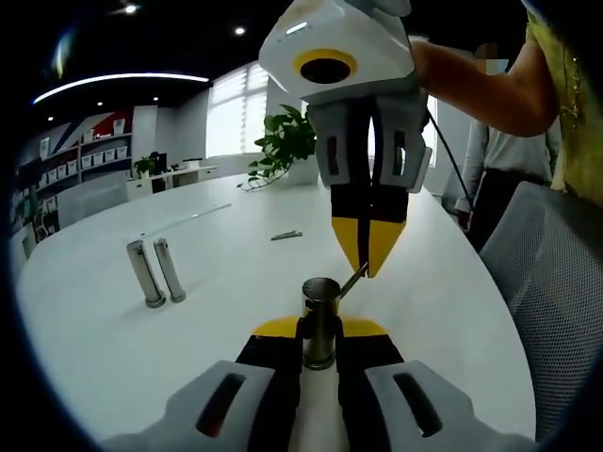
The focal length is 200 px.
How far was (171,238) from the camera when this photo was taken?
0.932ft

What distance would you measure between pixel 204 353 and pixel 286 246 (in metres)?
0.192

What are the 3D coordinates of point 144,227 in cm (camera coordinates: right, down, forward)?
(-38.6, -0.5, 32.5)

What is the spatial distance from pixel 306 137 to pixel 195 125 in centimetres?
445.0

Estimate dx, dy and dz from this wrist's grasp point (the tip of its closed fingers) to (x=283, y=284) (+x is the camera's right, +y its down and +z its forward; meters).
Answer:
(-0.037, -0.002, 0.083)

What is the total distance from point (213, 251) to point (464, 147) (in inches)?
98.73

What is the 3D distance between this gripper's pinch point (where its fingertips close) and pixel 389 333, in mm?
66

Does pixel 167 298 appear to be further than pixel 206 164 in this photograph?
No

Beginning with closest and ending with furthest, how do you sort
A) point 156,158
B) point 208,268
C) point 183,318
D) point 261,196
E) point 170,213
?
point 183,318
point 208,268
point 170,213
point 261,196
point 156,158

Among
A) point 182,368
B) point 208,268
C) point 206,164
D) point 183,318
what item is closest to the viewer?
point 182,368

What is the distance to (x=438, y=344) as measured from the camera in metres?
0.119

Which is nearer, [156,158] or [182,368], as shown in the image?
[182,368]

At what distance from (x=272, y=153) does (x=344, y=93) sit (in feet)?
2.225

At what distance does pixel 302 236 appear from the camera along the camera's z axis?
316 millimetres

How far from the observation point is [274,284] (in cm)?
19.8

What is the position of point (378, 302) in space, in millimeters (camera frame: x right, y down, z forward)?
(60, 70, 175)

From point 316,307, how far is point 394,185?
8.0cm

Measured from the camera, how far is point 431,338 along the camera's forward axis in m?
0.126

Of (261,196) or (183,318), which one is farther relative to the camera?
(261,196)

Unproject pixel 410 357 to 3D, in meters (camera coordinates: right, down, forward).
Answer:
(0.070, 0.094, 0.113)

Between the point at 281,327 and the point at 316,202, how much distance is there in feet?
1.506

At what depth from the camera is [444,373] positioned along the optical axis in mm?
92

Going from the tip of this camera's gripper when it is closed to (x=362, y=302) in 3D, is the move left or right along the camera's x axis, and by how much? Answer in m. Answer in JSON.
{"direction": "right", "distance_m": 0.040}

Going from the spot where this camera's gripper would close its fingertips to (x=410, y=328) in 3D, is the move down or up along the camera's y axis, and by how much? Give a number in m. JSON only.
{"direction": "down", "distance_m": 0.025}

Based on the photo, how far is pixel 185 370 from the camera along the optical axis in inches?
3.52

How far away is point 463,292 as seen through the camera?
0.578 feet

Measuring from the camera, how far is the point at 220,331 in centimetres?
13.2
